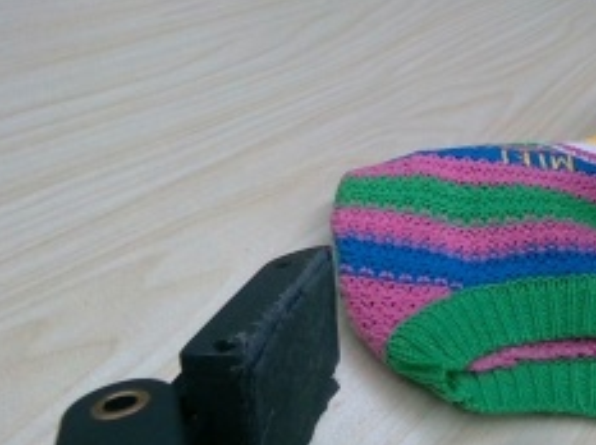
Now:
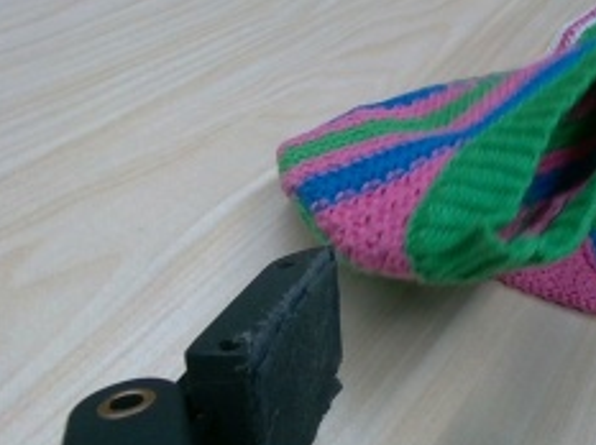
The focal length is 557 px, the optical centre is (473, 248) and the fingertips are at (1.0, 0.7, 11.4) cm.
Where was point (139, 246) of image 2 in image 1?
[245, 263]
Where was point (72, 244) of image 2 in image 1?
[192, 256]
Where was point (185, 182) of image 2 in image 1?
[283, 212]
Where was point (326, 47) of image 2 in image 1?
[404, 106]
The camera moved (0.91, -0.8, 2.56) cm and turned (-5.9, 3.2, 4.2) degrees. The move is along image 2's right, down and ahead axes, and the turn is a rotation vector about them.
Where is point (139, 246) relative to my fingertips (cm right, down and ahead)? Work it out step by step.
Match in image 1: (245, 263)
Lens distortion: small
Corrected for the turn = (245, 263) rotated by (5.9, -3.2, -4.2) degrees = (207, 224)
Parallax in x = 207 - 139 = 68 px
Pixels from centre = 207 - 473 = -266 px
Depth = (focal length * move right - pixels from centre * move ahead) / parallax = (557 * 0.91 - (-266) * 2.56) / 68 = (506.87 - (-680.96)) / 68 = 1187.83 / 68 = 17.5 cm
Right of the camera = (x - centre x) * depth / focal length = (139 - 473) * 17.5 / 557 = -10.5 cm
Down from the camera = (y - centre y) * depth / focal length = (246 - 248) * 17.5 / 557 = -0.1 cm
Offset = (right, down, depth) - fingertips = (-10.5, -0.1, 17.5) - (1.0, 0.7, 11.4) = (-11.5, -0.8, 6.1) cm
Between the fingers? no
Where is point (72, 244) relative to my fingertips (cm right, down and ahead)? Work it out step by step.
Match in image 1: (192, 256)
Lens distortion: small
Corrected for the turn = (192, 256) rotated by (5.9, -3.2, -4.2) degrees = (150, 220)
Parallax in x = 150 - 72 = 78 px
Pixels from centre = 150 - 473 = -323 px
Depth = (focal length * move right - pixels from centre * move ahead) / parallax = (557 * 0.91 - (-323) * 2.56) / 78 = (506.87 - (-826.88)) / 78 = 1333.75 / 78 = 17.1 cm
Right of the camera = (x - centre x) * depth / focal length = (72 - 473) * 17.1 / 557 = -12.3 cm
Down from the camera = (y - centre y) * depth / focal length = (244 - 248) * 17.1 / 557 = -0.1 cm
Offset = (right, down, depth) - fingertips = (-12.3, -0.1, 17.1) - (1.0, 0.7, 11.4) = (-13.3, -0.8, 5.7) cm
Between the fingers? no
